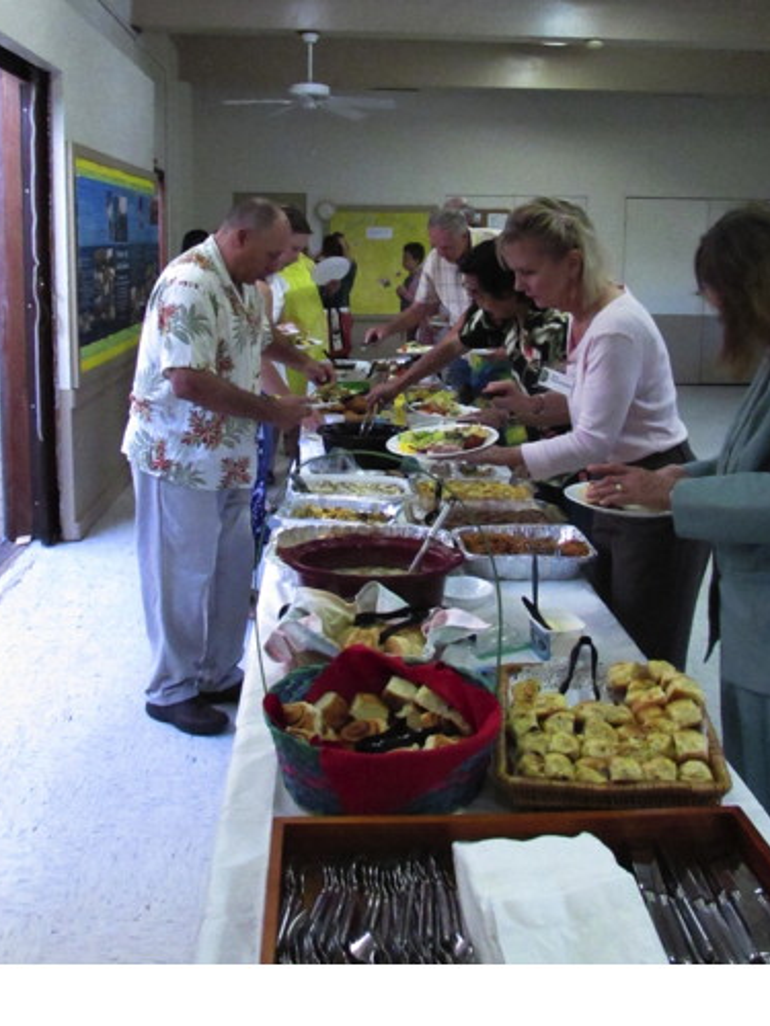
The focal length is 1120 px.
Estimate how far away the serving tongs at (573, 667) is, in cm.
153.9
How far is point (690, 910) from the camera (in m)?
1.041
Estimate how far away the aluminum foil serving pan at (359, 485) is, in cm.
274.0
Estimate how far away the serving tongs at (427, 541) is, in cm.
191.7
